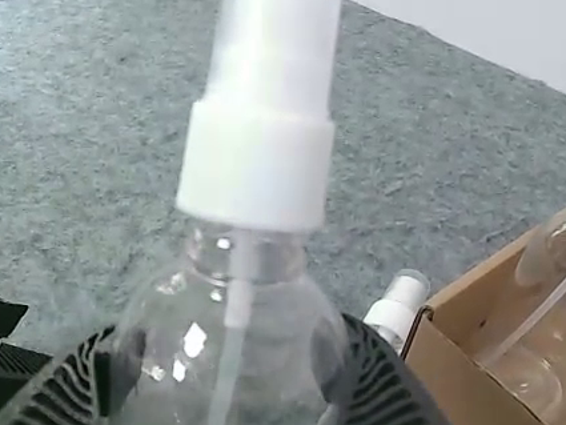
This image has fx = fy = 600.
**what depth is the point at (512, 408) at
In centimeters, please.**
The depth is 25.7 cm.

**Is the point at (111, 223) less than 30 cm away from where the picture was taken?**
No.

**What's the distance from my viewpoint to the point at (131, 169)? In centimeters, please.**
40.6 cm.

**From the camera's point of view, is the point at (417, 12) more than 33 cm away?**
Yes.

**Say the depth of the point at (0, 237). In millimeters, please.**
Somewhere near 352 mm.

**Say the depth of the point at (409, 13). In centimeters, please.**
Depth: 63.8 cm.

